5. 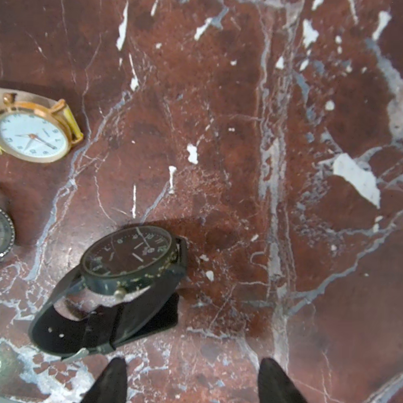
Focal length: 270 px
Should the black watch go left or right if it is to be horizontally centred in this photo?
right
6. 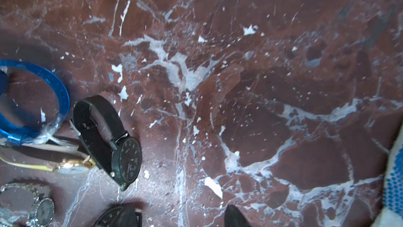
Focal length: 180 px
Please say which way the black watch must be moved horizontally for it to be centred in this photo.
right
